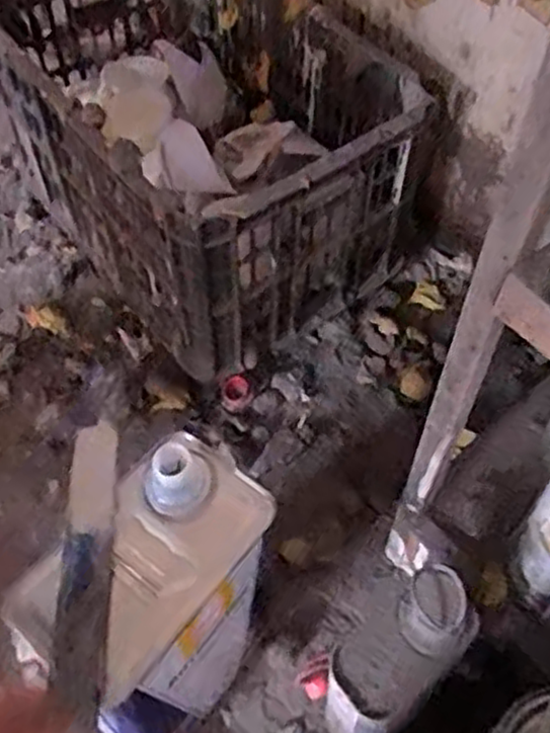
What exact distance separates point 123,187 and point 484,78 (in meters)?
0.42

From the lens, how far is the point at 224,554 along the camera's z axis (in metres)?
0.52

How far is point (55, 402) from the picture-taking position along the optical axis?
0.87m

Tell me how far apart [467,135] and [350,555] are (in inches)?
19.88

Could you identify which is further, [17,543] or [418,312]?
[418,312]

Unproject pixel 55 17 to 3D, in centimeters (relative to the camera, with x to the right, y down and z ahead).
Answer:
(-28.0, -44.4, 91.1)

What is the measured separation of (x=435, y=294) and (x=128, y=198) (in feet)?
1.44

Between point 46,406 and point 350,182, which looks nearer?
point 350,182

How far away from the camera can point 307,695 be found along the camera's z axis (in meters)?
0.71

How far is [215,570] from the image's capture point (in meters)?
0.52

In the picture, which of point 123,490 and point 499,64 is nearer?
point 123,490

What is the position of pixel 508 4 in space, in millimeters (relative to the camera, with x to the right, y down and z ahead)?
(236, -365, 693)

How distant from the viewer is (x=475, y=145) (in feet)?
2.82

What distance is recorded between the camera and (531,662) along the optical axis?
622 millimetres

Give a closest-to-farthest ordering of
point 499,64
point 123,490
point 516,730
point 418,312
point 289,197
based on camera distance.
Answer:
1. point 516,730
2. point 123,490
3. point 289,197
4. point 499,64
5. point 418,312

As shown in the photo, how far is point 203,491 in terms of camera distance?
547 mm

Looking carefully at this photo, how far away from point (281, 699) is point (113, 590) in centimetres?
28.9

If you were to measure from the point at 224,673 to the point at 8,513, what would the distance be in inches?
10.98

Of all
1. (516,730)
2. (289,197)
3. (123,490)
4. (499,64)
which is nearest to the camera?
(516,730)

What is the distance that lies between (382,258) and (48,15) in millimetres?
524

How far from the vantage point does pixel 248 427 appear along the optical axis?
34.18 inches

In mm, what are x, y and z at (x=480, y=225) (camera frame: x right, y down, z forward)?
(269, -184, 931)

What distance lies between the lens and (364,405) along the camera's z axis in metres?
0.89
